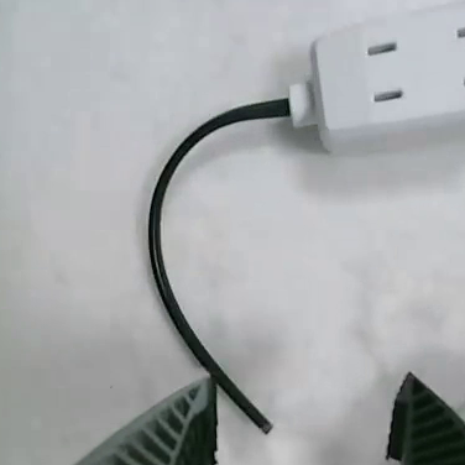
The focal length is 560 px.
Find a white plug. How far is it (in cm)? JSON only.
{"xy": [423, 76], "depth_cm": 12.9}
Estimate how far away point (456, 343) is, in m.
0.139
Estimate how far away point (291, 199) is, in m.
0.139
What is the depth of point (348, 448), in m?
0.148
